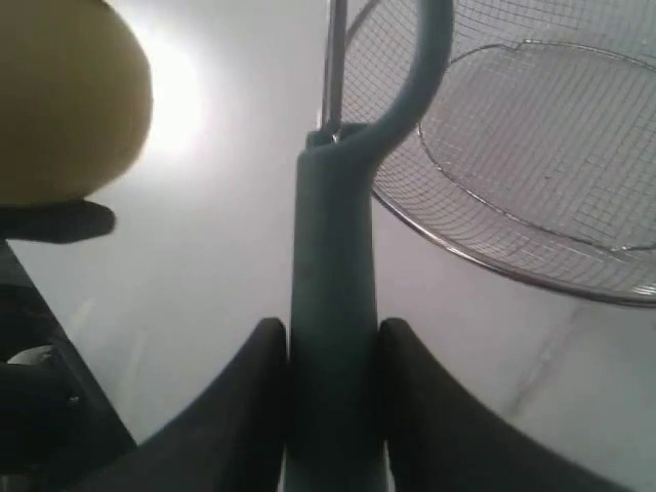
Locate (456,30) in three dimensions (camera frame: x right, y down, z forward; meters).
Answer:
(0.100, -0.149, 0.391)

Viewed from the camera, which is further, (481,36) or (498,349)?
(481,36)

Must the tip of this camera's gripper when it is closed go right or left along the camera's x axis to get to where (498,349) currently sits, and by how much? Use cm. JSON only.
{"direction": "right", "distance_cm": 10.6}

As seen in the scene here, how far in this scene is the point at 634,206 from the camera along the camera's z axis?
0.993 feet

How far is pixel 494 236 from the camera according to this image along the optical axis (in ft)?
1.100

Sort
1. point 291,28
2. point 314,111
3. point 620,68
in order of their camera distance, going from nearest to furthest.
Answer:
point 620,68
point 314,111
point 291,28

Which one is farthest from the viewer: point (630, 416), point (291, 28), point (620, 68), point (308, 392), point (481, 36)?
point (291, 28)

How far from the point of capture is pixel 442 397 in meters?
0.082

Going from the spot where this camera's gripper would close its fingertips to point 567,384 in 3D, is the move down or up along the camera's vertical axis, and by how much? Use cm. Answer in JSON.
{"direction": "down", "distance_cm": 5.9}

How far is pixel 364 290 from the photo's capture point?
105 mm

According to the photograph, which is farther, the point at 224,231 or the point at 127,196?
the point at 127,196

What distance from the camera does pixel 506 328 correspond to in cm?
31.9

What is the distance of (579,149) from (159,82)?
0.490 metres

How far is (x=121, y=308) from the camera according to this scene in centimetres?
51.6

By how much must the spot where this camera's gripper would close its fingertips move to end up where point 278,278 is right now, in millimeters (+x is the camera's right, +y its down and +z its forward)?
(-42, 13, 305)

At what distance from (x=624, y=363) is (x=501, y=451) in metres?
0.263

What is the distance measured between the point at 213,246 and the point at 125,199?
16.5cm

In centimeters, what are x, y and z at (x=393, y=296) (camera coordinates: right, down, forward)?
(4.8, 5.3, 36.5)

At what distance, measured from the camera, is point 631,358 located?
0.282 m

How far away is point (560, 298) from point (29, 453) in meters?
0.488

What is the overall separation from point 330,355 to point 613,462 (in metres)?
0.250

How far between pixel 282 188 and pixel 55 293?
0.317m

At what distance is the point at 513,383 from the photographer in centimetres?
30.7

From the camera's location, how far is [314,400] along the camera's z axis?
0.097 meters

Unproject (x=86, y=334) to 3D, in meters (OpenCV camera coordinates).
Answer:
(-0.250, 0.116, 0.530)

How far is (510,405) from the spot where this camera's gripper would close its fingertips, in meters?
0.226

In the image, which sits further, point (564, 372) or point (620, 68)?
point (620, 68)
